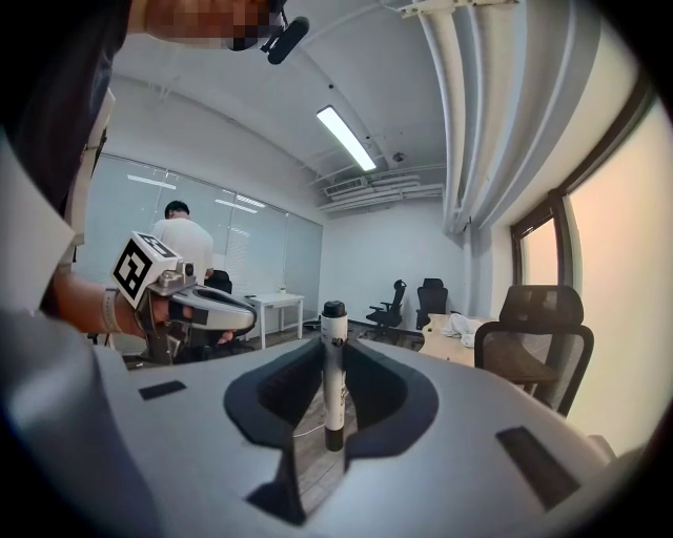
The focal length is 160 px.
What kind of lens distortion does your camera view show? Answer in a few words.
Wide-angle fisheye, with dark corners.
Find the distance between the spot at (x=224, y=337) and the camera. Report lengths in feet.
Around 0.7 ft
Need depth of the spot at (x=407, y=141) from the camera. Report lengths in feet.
Around 6.5 ft
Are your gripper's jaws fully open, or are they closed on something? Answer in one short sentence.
The jaws are closed on an object.
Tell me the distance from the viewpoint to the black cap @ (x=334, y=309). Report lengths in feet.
Around 0.3 ft
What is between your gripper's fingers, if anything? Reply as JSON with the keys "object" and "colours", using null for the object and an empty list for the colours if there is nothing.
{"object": "marker pen", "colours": ["white", "black"]}
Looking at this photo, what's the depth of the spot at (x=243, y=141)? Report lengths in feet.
Around 6.7 ft
